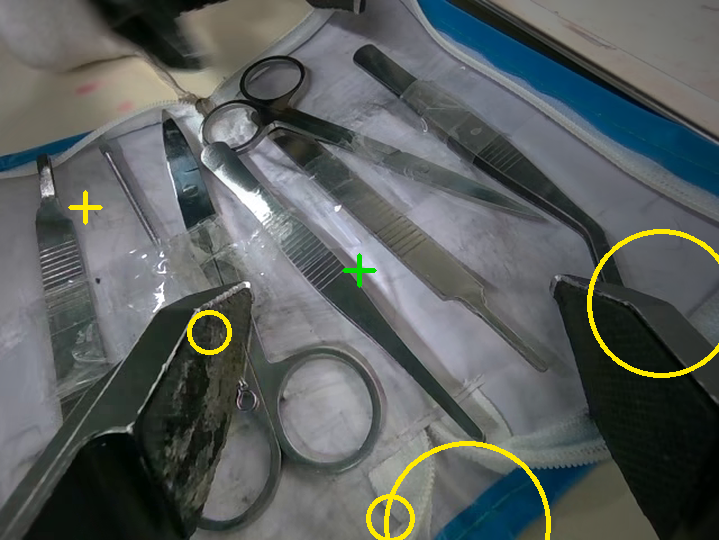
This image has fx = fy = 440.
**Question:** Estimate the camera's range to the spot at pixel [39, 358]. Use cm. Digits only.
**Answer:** 10.4

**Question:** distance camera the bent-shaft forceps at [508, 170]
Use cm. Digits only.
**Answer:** 11.4

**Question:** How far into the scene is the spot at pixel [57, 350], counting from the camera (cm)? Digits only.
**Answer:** 10.4

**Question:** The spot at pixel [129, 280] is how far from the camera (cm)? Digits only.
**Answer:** 11.3

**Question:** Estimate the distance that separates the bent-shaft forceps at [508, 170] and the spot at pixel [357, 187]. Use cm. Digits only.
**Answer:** 3.9

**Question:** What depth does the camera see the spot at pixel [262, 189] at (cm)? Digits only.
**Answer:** 12.4

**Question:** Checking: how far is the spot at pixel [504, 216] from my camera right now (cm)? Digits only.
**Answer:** 10.9

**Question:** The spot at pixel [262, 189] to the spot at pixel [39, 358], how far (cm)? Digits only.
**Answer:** 6.8

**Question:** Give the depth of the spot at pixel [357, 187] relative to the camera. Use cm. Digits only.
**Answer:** 11.9

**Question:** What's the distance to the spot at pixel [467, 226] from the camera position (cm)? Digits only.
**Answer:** 10.9

